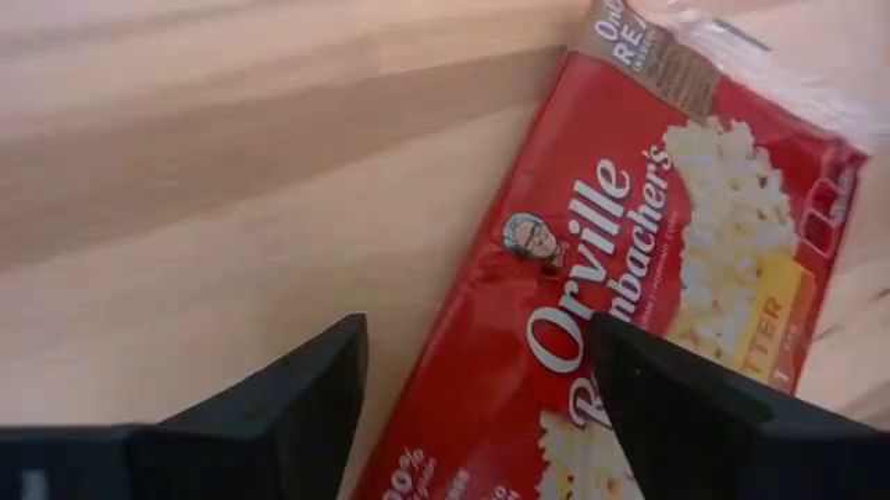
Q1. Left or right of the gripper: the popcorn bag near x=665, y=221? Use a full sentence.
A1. For alignment with the popcorn bag near x=665, y=221, the direction of travel is right.

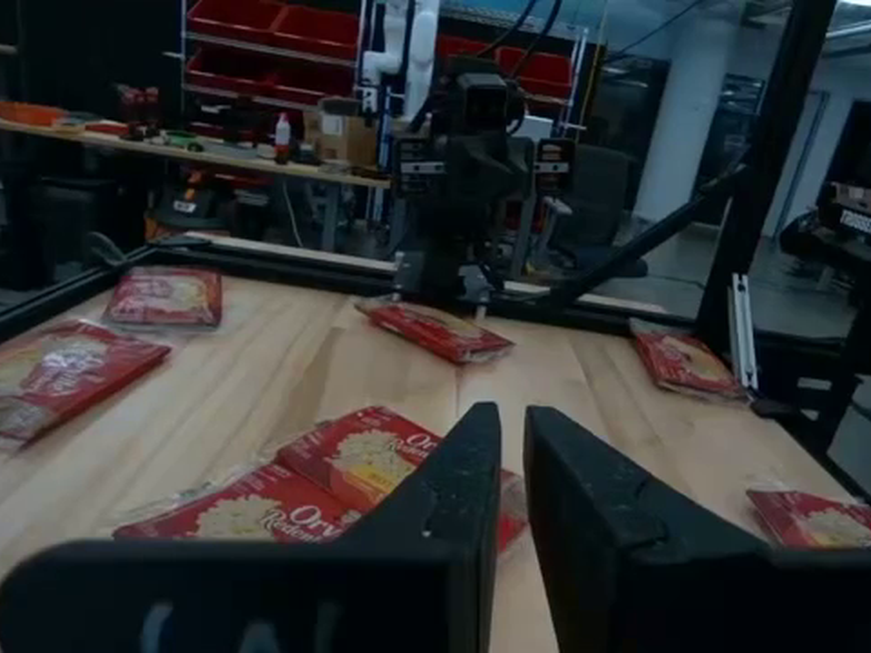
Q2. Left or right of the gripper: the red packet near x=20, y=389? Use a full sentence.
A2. For alignment with the red packet near x=20, y=389, the direction of travel is left.

